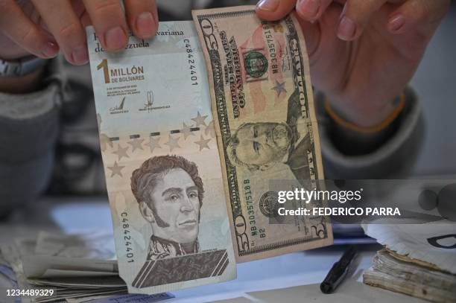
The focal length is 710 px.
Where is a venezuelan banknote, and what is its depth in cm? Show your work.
Position in the image: (161, 162)
Edge pixels: (145, 42), (179, 287)
Span in the image = √((179 - 145)² + (287 - 42)²) = 247 px
True span ≈ 15.9 cm
Distance = focal length · true span / span in the image = 710 · 15.9 / 247 = 45.7 cm
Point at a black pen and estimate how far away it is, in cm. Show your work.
Position in the image: (338, 271)
Edge pixels: (323, 292), (355, 247)
Span in the image = √((355 - 323)² + (292 - 247)²) = 55 px
True span ≈ 3.6 cm
Distance = focal length · true span / span in the image = 710 · 3.6 / 55 = 46.5 cm
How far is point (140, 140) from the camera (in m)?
0.457
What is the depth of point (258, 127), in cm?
47.8
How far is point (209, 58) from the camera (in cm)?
47.3
